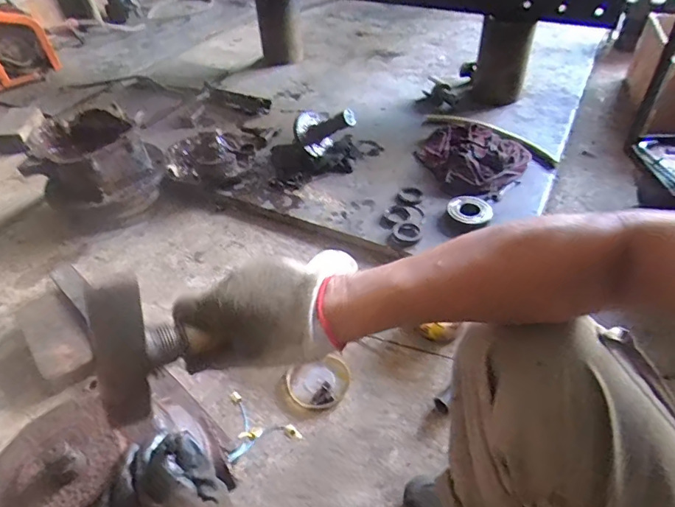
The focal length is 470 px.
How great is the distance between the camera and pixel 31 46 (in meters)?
1.843

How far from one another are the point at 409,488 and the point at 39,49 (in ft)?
6.813

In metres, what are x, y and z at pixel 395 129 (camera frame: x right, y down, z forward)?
(0.175, -0.376, 1.429)

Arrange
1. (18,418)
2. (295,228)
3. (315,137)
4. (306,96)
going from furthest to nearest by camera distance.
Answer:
(306,96) > (315,137) > (295,228) > (18,418)

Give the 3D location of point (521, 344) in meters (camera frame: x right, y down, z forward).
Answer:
(0.148, 0.073, 0.381)

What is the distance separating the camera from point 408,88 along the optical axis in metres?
1.665

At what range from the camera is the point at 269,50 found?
6.173 feet

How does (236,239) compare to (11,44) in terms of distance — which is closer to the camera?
(236,239)

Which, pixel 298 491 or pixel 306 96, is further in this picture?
pixel 306 96

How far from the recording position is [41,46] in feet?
6.086

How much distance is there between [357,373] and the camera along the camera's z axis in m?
0.889

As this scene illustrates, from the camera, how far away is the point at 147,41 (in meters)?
2.127

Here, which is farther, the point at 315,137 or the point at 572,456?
the point at 315,137

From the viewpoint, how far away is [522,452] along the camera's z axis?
0.389 metres

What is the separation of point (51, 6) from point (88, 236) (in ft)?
5.103

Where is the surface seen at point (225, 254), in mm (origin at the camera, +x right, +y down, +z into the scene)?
(-271, 3, 1138)

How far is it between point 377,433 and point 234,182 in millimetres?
761

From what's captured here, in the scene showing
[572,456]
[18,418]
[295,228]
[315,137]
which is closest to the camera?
[572,456]

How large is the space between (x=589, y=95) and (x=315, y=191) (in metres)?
1.032

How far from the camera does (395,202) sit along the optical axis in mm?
1187

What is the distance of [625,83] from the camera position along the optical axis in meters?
1.873

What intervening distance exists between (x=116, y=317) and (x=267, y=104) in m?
1.375

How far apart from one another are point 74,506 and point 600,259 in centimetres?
48.6
